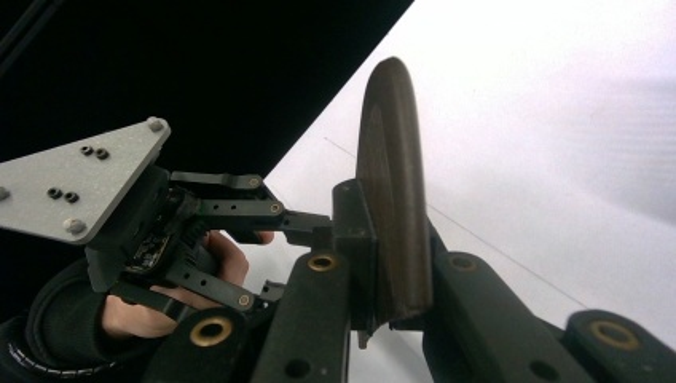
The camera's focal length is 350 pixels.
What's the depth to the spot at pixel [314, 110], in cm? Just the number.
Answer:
119.4
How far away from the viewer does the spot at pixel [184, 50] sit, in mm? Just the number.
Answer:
939
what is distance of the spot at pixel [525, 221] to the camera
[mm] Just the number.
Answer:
240
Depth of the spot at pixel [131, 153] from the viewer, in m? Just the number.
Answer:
0.164
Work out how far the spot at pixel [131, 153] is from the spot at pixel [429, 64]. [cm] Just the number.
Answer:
33.5
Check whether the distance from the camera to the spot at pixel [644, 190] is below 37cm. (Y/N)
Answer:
Y.
